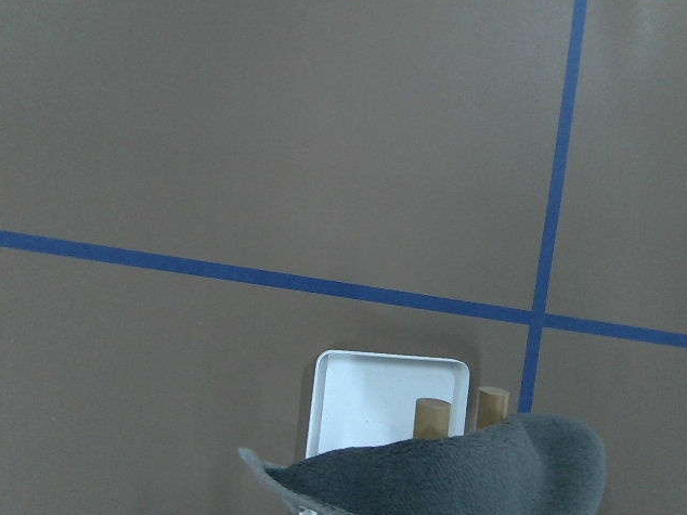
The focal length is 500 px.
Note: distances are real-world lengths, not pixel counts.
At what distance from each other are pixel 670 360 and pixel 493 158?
205 mm

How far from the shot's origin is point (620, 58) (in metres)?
0.378

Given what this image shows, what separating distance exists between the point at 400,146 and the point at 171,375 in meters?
0.215

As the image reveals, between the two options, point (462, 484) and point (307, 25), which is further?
point (307, 25)

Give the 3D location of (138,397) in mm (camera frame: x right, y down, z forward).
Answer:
(-130, 88, 319)

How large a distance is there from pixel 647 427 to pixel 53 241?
435 mm

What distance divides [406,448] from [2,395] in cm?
25.3

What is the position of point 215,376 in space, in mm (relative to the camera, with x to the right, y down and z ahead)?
(-83, 77, 326)

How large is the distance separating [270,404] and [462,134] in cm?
22.7

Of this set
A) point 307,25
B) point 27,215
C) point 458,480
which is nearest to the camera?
point 458,480

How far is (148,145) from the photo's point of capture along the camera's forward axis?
1.057 ft

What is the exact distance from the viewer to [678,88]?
0.385 m

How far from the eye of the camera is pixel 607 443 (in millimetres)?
370

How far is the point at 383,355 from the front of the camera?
339 mm

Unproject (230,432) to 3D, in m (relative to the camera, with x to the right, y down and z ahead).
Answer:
(-0.074, 0.113, 0.327)

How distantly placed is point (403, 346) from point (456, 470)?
14.3 centimetres

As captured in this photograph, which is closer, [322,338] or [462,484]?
[462,484]

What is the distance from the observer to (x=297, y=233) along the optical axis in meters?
0.336

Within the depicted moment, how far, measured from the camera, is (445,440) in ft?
0.687

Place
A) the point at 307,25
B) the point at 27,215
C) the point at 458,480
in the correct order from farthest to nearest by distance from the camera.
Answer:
the point at 307,25 > the point at 27,215 > the point at 458,480

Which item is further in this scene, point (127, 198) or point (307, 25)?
point (307, 25)

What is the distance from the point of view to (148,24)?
324mm

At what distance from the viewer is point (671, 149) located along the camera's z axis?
383mm
